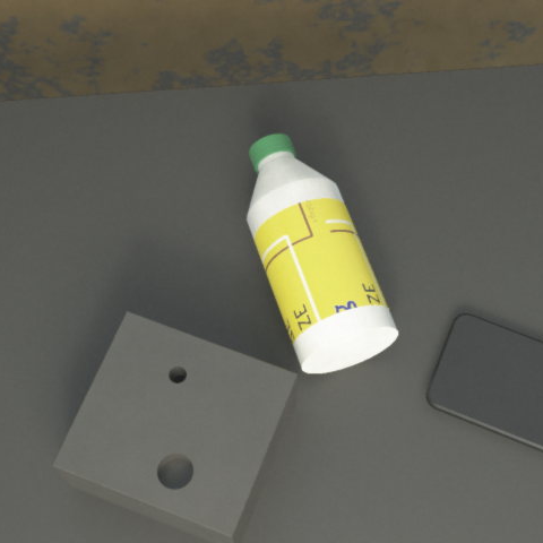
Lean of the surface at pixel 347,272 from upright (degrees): 69
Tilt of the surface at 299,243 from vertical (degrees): 71
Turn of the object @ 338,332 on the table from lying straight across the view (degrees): 71
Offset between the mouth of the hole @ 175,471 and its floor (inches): 0.5
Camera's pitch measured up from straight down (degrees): 24
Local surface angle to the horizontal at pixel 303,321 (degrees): 49
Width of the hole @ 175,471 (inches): 0.8
